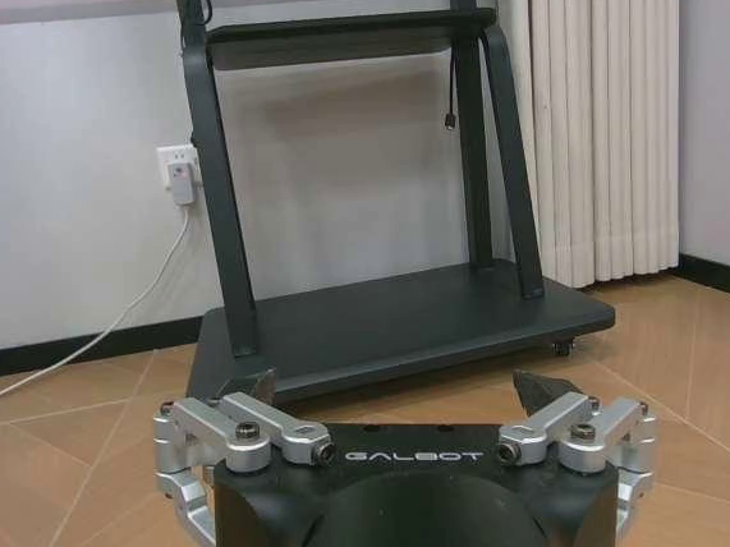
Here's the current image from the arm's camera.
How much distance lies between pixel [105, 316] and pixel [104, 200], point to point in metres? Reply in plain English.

About 0.255 m.

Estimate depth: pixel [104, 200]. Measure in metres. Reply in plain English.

It's about 1.040 m away.

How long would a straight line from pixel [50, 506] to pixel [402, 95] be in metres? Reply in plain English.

The distance is about 0.960 m.

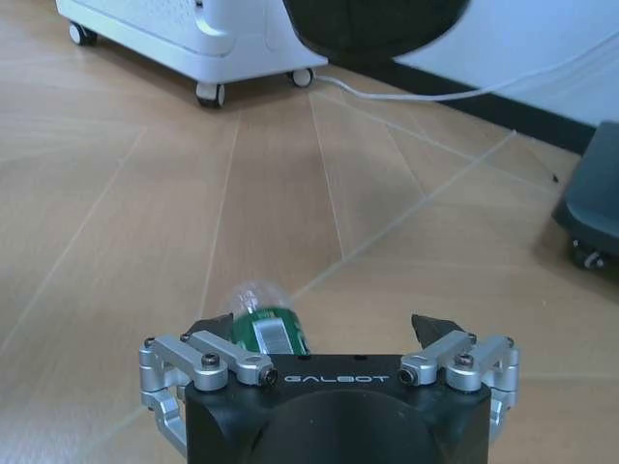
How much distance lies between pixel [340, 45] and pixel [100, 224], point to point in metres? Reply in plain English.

About 0.307 m.

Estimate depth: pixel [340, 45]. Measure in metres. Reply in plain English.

It's about 0.346 m away.

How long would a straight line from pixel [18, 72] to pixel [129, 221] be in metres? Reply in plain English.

The distance is about 0.547 m.

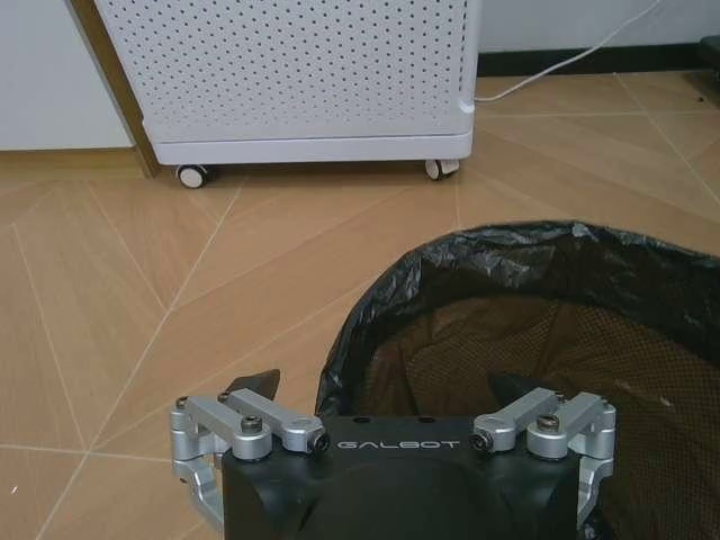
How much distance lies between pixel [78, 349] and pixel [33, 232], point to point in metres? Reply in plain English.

About 0.344 m.

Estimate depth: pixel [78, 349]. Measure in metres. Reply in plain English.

It's about 0.571 m away.

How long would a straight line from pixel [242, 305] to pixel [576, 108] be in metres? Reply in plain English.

The distance is about 0.835 m.

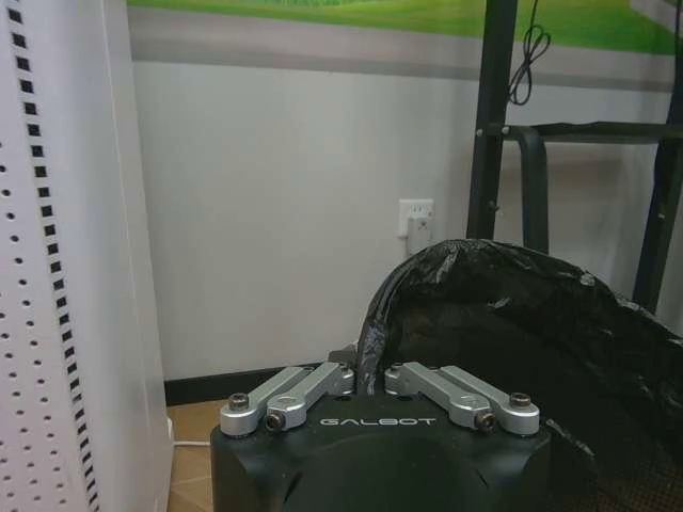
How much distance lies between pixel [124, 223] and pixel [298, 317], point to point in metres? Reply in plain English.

About 0.546 m.

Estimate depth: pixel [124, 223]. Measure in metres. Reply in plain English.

It's about 0.428 m away.

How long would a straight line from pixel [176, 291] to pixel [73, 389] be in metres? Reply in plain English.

The distance is about 0.529 m.

